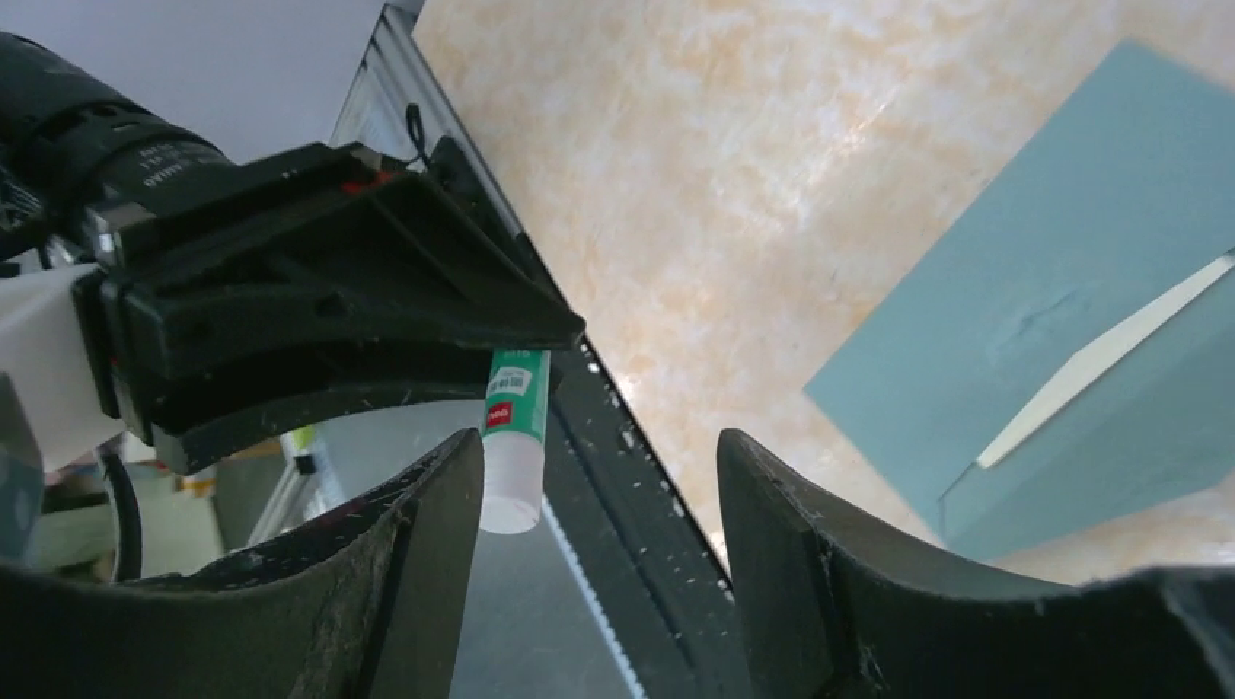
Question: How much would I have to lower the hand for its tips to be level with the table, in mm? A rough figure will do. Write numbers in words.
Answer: two hundred forty-six millimetres

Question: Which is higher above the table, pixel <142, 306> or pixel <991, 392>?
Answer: pixel <142, 306>

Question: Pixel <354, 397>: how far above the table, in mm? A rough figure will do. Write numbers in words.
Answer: two hundred sixty-two millimetres

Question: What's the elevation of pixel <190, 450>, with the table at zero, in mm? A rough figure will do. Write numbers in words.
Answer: three hundred six millimetres

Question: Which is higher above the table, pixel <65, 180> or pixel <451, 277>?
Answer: pixel <65, 180>

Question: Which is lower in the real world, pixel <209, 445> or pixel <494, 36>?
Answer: pixel <494, 36>

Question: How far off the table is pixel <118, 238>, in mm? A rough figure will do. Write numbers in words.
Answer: three hundred twenty-four millimetres

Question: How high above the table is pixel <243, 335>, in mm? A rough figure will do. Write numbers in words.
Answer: two hundred ninety-nine millimetres

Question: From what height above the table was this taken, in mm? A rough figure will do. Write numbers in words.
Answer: three hundred fifty-three millimetres

